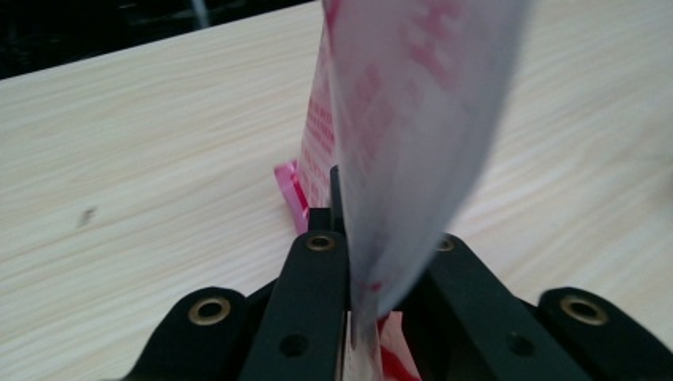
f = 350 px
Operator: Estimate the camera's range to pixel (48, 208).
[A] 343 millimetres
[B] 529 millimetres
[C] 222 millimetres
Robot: [C] 222 millimetres
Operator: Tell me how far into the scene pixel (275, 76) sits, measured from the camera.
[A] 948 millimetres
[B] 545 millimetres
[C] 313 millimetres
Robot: [C] 313 millimetres
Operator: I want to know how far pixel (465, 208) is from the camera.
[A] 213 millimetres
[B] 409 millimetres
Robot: [A] 213 millimetres
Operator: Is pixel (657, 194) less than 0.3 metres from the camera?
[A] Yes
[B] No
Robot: [A] Yes
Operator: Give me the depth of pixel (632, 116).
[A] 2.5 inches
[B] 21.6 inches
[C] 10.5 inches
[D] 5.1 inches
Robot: [C] 10.5 inches
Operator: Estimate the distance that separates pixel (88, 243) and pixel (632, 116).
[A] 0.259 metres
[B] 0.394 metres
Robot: [B] 0.394 metres
